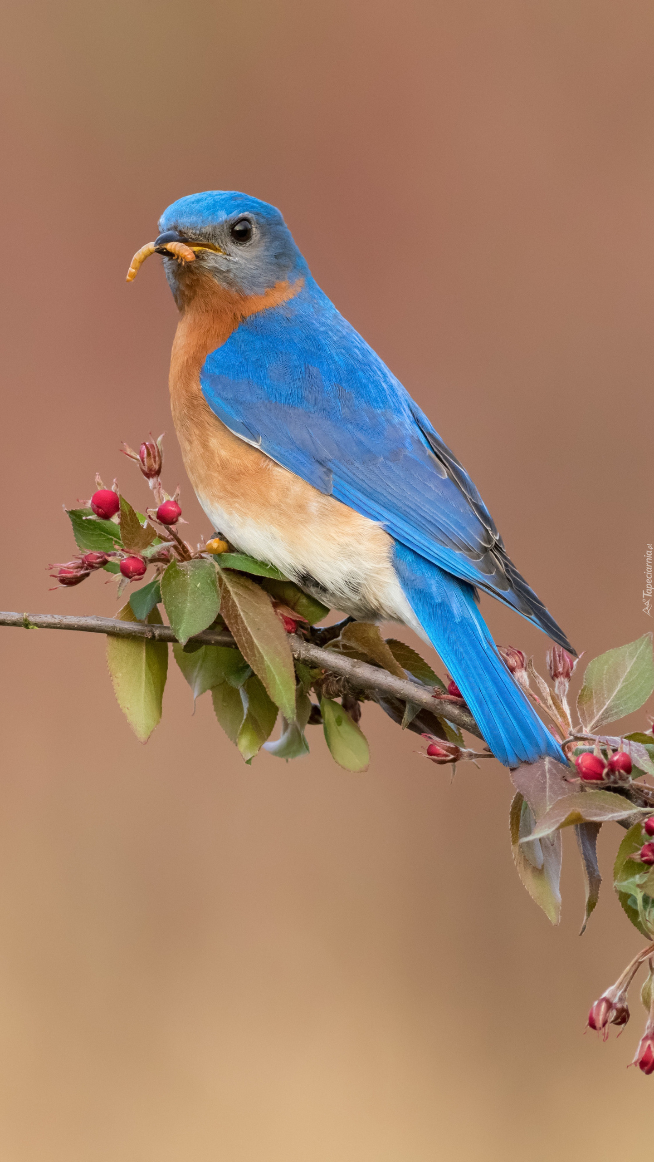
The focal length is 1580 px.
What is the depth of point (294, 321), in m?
0.505
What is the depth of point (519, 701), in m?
0.378
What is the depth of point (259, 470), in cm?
46.8
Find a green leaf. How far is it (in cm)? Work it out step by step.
Position in the image: (259, 636)
Opposite edges: (229, 569), (294, 715)
Span in the image = √((294 - 229)² + (715 - 569)²) = 160 px
Physical span ≈ 3.9 cm
Depth = focal length · physical span / span in the image = 1580 · 3.9 / 160 = 38.5 cm
